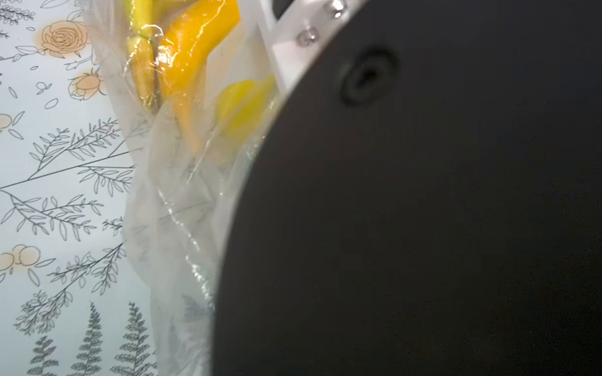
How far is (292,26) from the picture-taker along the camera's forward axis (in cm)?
9.6

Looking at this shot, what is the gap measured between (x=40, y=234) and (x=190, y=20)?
0.447 feet

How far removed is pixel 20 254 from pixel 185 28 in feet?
0.47

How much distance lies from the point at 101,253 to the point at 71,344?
1.58 inches

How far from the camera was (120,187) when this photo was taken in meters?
0.19

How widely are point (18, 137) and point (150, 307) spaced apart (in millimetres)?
119

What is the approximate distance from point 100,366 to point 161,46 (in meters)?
0.16

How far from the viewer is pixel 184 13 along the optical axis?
0.622 ft

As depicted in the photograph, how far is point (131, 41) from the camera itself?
0.19 metres

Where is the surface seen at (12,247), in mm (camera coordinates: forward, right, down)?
(170, -147, 28)

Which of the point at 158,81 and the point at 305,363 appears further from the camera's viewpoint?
the point at 158,81

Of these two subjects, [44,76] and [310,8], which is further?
[44,76]

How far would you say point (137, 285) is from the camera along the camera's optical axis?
18.1 centimetres

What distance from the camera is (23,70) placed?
0.20 meters

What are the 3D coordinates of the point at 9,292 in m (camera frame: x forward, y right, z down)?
(0.165, -0.142, 0.047)

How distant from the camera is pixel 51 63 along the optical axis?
0.671 ft

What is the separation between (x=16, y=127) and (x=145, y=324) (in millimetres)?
130

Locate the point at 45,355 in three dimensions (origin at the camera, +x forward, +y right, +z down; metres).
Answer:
(0.162, -0.120, 0.072)

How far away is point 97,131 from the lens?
0.20 m

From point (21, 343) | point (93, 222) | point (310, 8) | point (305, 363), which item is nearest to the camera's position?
point (305, 363)

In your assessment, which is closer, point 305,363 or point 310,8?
point 305,363

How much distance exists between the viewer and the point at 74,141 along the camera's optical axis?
19.4 centimetres

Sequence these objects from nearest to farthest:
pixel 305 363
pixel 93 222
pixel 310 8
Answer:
pixel 305 363
pixel 310 8
pixel 93 222
